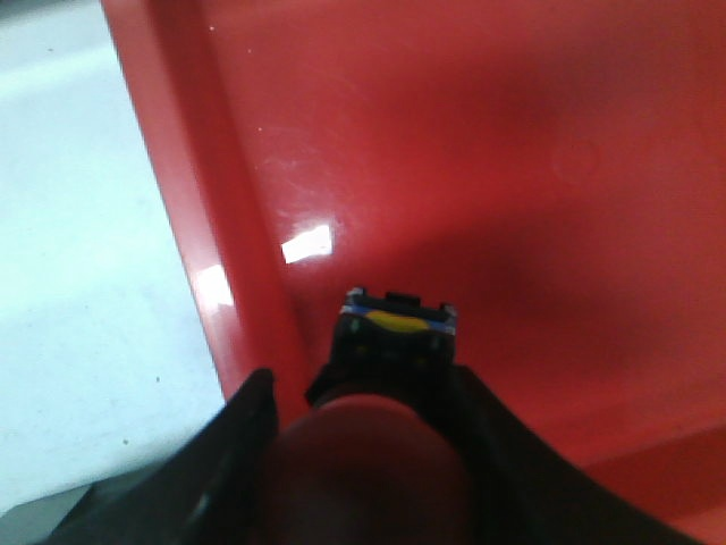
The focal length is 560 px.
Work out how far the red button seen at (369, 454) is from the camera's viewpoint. It's roughly 4 in from the lens.
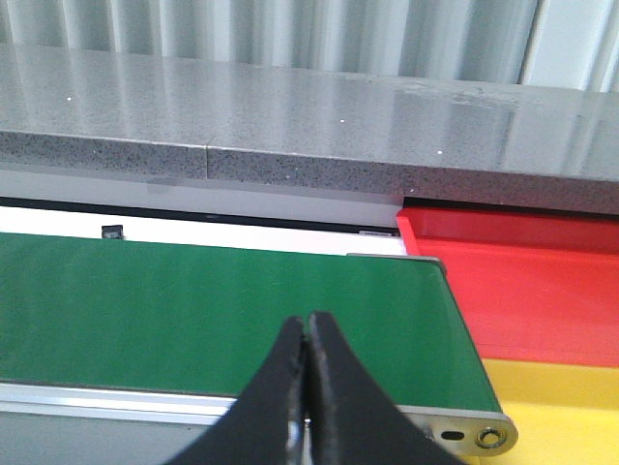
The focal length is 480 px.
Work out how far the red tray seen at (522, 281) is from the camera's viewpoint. It's roughly 19 in from the lens.
